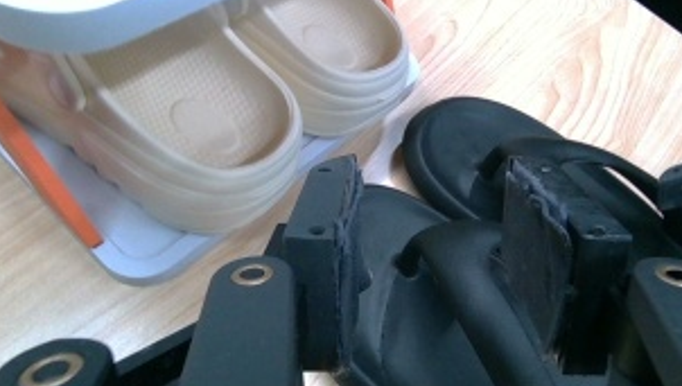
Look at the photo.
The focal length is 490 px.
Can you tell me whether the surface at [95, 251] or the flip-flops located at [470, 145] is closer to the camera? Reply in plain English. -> The surface at [95, 251] is nearer the lens.
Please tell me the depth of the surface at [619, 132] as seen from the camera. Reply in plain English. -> 0.380 metres.
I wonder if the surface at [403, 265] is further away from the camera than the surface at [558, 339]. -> yes
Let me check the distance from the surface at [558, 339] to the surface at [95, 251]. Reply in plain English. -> approx 0.223 metres
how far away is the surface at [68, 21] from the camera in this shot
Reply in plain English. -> Roughly 0.109 metres.
